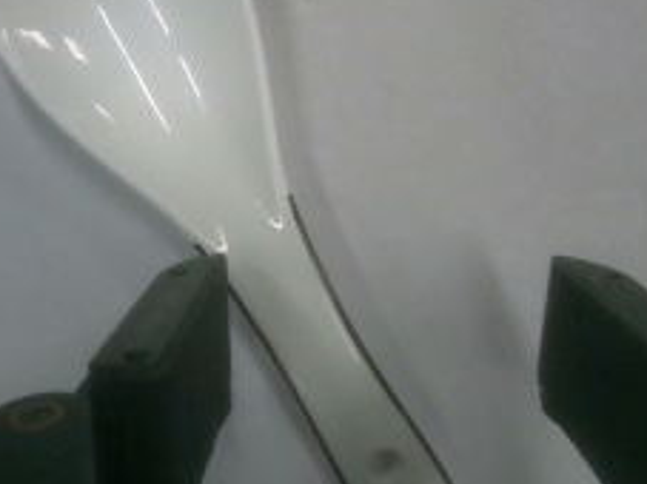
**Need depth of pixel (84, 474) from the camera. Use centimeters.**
5.8 centimeters

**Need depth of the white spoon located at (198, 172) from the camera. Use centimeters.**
10.7 centimeters

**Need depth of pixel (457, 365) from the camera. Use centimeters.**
11.9 centimeters

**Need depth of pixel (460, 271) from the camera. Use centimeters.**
11.9 centimeters

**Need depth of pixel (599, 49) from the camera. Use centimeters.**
12.2 centimeters

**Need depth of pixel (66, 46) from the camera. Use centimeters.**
10.4 centimeters

